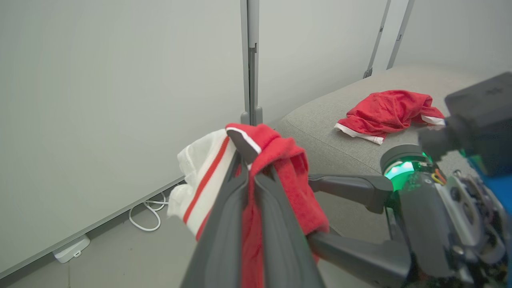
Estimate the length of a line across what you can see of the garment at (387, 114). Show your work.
Physical size ~ 20.7 cm
Endpoints: (340, 130), (431, 101)
Size in pixels = sqrt((431 - 340)**2 + (130 - 101)**2) = 96 px
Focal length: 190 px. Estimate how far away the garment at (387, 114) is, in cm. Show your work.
Distance from the camera = focal length * physical size / size in pixels = 190 * 20.7 / 96 = 41.0 cm
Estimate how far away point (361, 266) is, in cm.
9.9
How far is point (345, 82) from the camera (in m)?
1.293
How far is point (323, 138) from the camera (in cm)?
49.6
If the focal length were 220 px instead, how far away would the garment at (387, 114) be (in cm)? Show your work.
Distance from the camera = focal length * physical size / size in pixels = 220 * 20.7 / 96 = 47.4 cm
